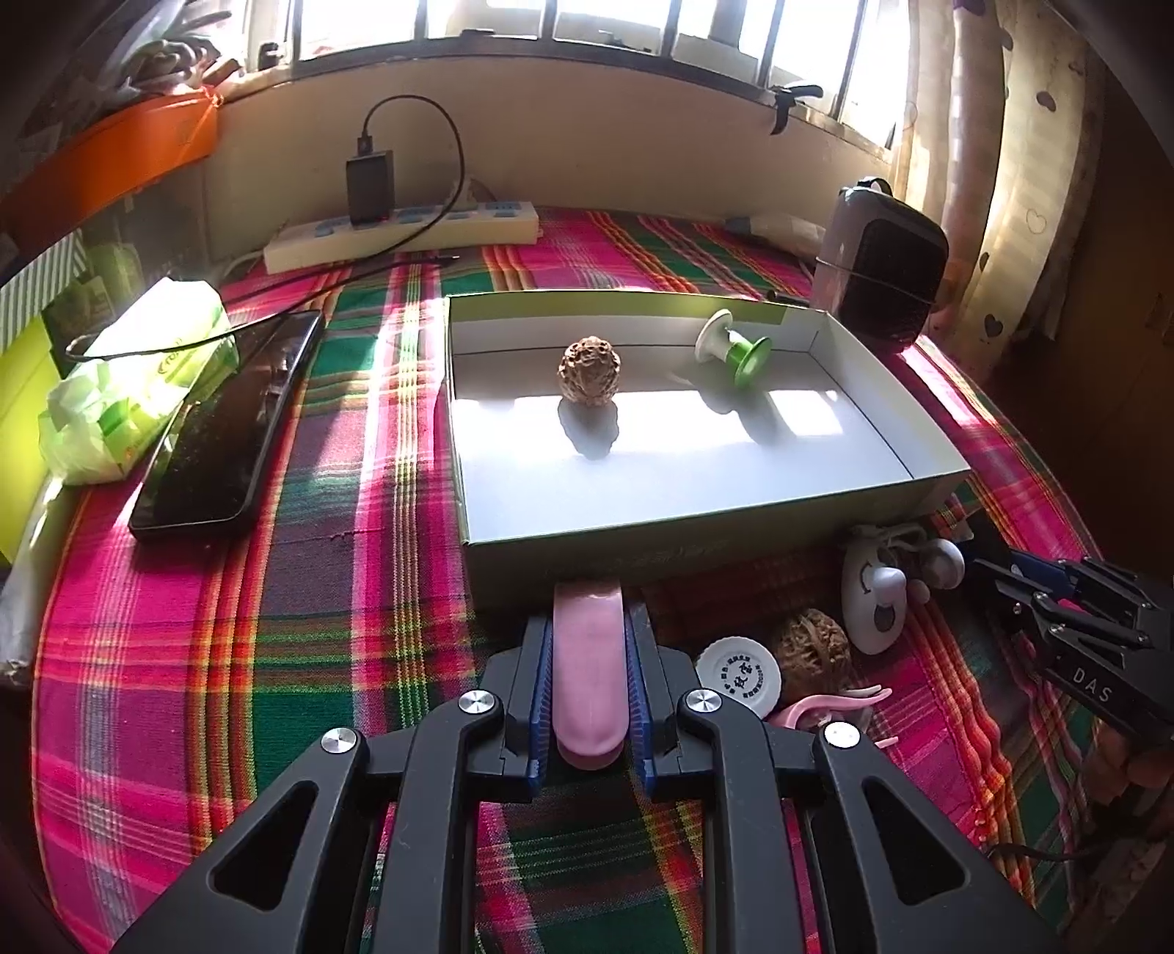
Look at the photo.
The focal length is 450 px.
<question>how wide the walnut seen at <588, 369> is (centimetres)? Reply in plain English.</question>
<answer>Around 2.6 cm across.</answer>
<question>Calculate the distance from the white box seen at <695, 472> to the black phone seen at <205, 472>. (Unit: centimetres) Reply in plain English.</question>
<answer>approx 21.6 cm</answer>
